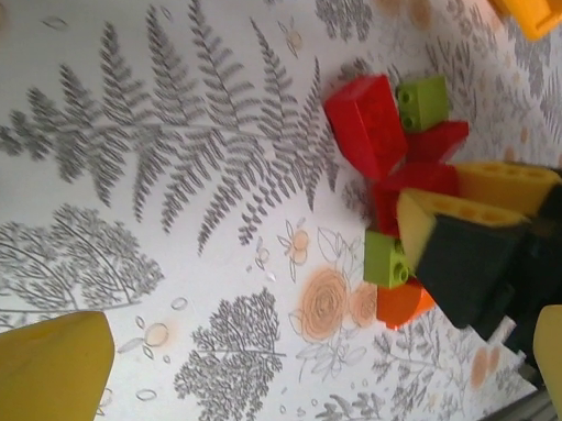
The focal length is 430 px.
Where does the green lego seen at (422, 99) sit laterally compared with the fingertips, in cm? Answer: right by 6.6
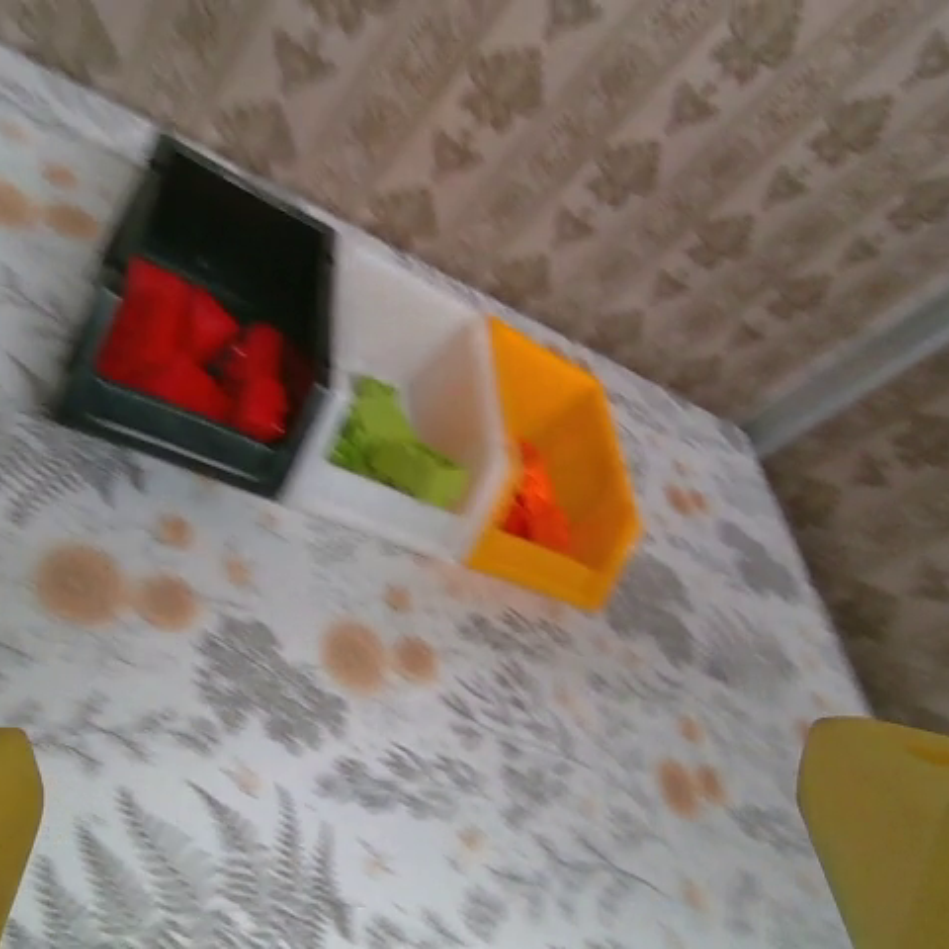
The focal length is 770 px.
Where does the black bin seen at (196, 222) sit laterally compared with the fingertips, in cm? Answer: left by 12.9
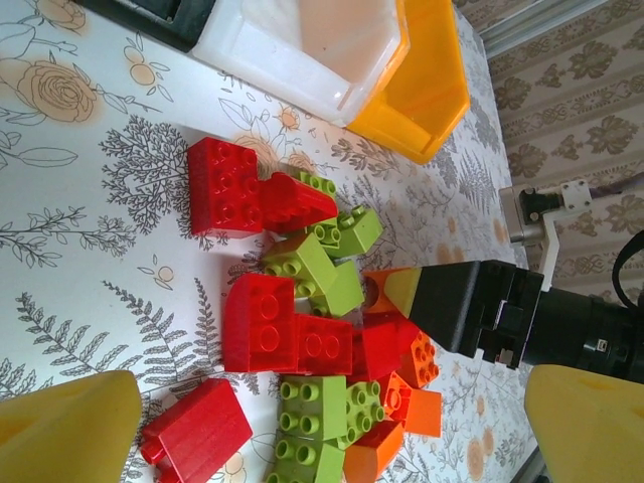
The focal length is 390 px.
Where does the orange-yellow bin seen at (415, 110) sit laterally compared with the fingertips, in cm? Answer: right by 8.1
